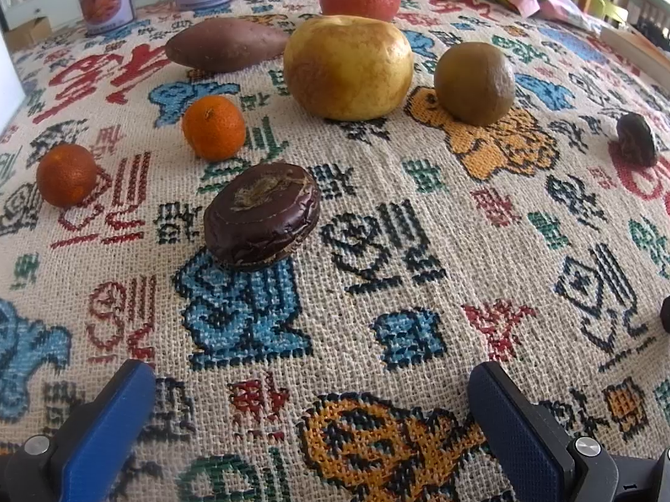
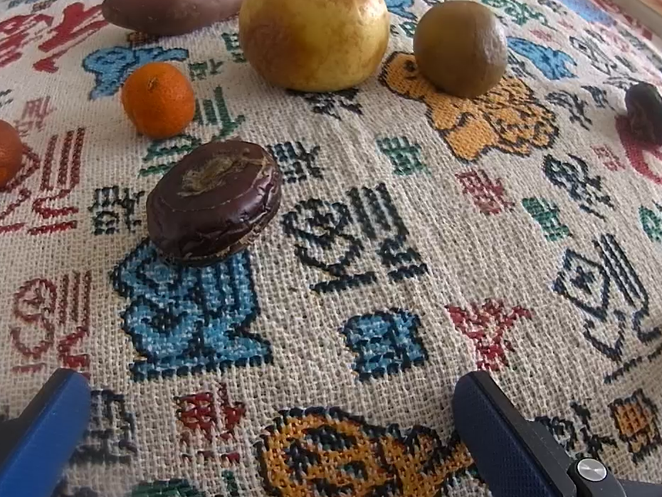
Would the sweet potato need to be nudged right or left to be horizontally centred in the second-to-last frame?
Right

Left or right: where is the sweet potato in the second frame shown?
Left

